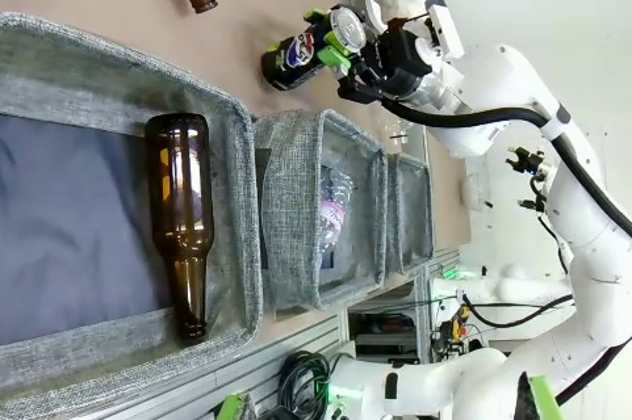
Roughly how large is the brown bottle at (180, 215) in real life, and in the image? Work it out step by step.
True span ≈ 19.9 cm
Edge pixels: (175, 114), (188, 339)
Span in pixels = √((188 - 175)² + (339 - 114)²) = 225 px
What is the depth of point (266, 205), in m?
0.49
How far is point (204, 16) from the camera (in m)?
0.48
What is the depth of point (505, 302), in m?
2.06
